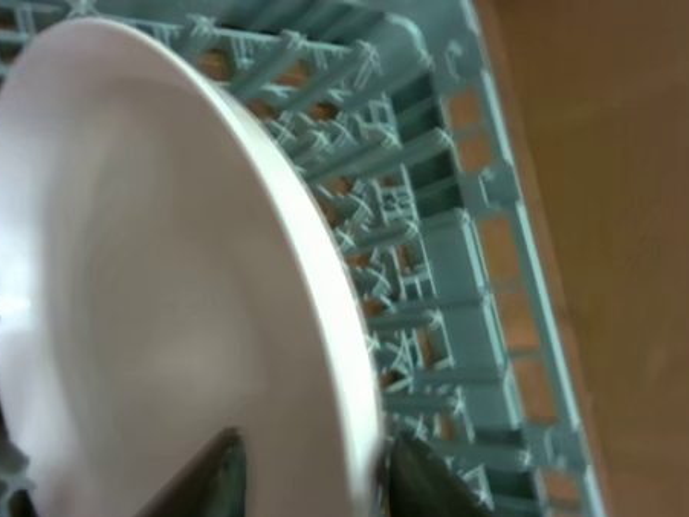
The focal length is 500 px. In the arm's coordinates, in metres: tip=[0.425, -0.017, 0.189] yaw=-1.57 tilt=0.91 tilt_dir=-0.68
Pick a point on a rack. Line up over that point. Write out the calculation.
Rack: at (442, 306)
Spot straight below the gripper: (313, 455)
Offset right in the image: about 0.250 m
Offset up in the image: about 0.076 m
Image right, in the arm's axes = (cos(yaw), sin(yaw)) = (cos(-1.57), sin(-1.57)) = (0.001, -1.000)
Image up, in the arm's axes = (-sin(yaw), cos(yaw)) = (1.000, 0.001)
Move = offset right * image right + offset up * image up = 0.250 * (0.001, -1.000) + 0.076 * (1.000, 0.001) = (0.076, -0.250) m
Target = tip + move = (0.425, -0.017) + (0.076, -0.250) = (0.501, -0.267) m
Distance to move = sqrt(0.076^2 + (-0.250)^2) = 0.261 m
Lined up already (within 0.02 m)? 0.261 >= 0.02, so no
